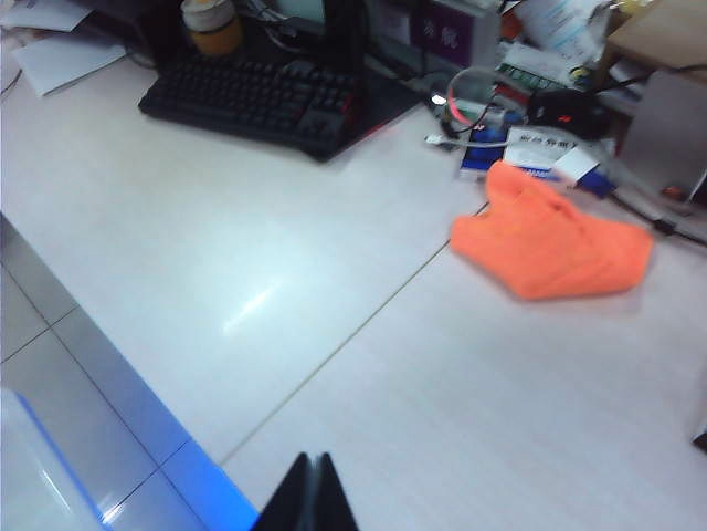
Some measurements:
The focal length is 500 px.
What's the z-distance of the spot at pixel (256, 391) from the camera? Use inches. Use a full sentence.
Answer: The image puts the spot at pixel (256, 391) at a depth of 21.5 inches.
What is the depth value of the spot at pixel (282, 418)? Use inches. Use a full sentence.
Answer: Relative to the camera, the spot at pixel (282, 418) sits at a depth of 20.6 inches.
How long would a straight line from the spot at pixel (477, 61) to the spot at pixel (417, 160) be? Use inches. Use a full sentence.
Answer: Measured in 3D, the distance from the spot at pixel (477, 61) to the spot at pixel (417, 160) is 6.3 inches.
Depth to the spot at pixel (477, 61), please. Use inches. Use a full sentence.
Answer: The spot at pixel (477, 61) lies at roughly 28.0 inches from the camera.
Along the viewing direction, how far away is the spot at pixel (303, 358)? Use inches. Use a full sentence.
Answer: The camera sees the spot at pixel (303, 358) at a depth of 22.2 inches.
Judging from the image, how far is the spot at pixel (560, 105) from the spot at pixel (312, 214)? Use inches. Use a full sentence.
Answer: The actual distance between the spot at pixel (560, 105) and the spot at pixel (312, 214) is close to 14.4 inches.
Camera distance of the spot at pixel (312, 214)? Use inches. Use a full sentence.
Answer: By my estimate, the spot at pixel (312, 214) is 27.3 inches from the camera.
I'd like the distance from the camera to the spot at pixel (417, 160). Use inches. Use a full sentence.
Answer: The spot at pixel (417, 160) appears at a camera distance of 29.0 inches.
